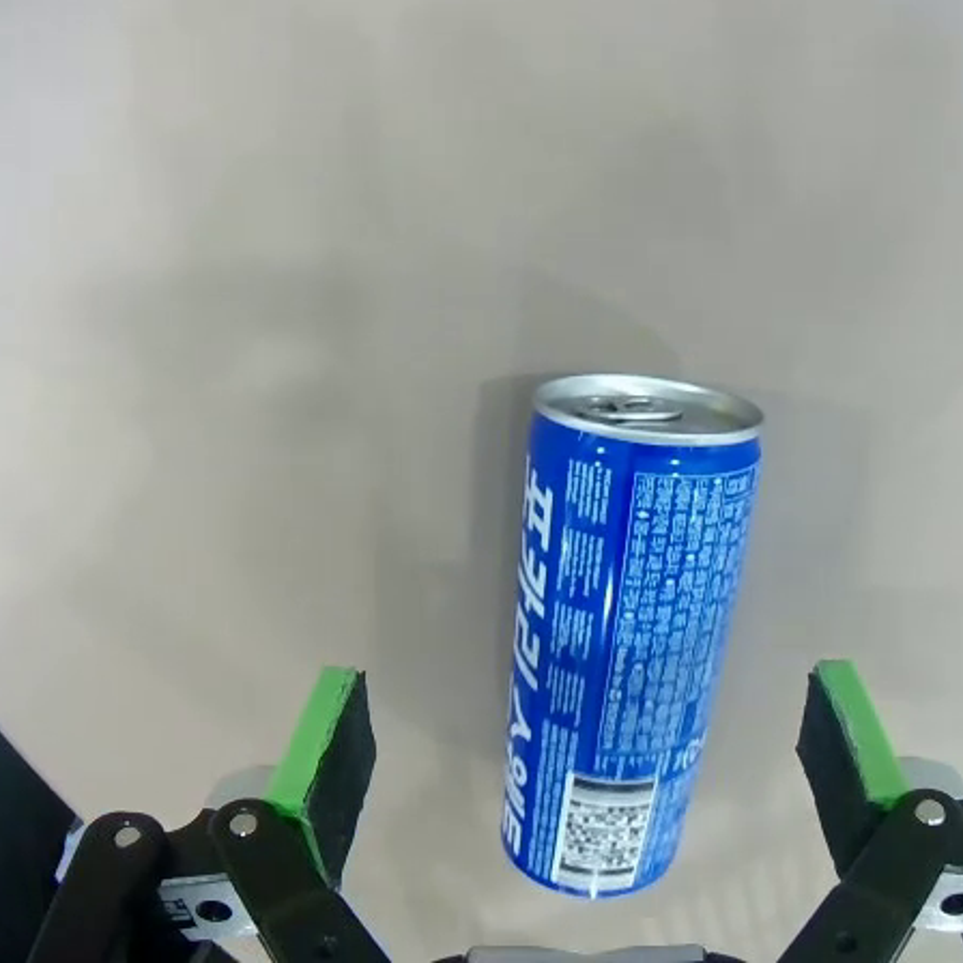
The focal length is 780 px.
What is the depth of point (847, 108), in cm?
16.9
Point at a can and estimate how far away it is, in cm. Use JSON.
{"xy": [643, 467], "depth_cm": 15.0}
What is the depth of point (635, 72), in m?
0.171
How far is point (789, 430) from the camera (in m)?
0.195
